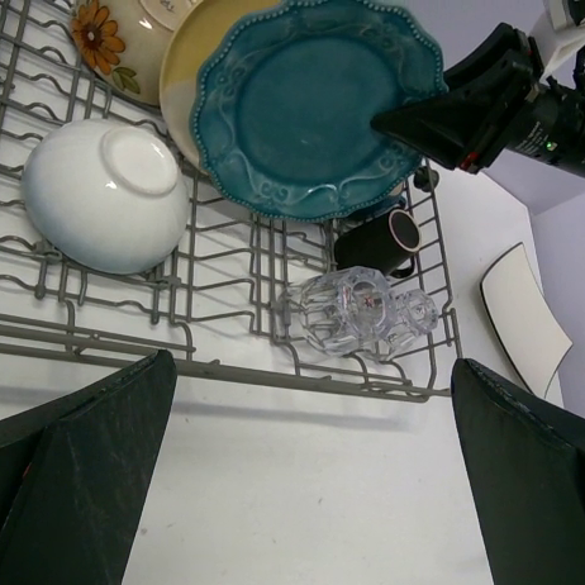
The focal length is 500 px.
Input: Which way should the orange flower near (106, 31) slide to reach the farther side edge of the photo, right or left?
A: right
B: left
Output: A: right
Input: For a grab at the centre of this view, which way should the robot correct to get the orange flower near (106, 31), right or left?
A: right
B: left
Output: B: left
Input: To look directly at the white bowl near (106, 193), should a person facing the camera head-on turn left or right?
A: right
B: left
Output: A: right
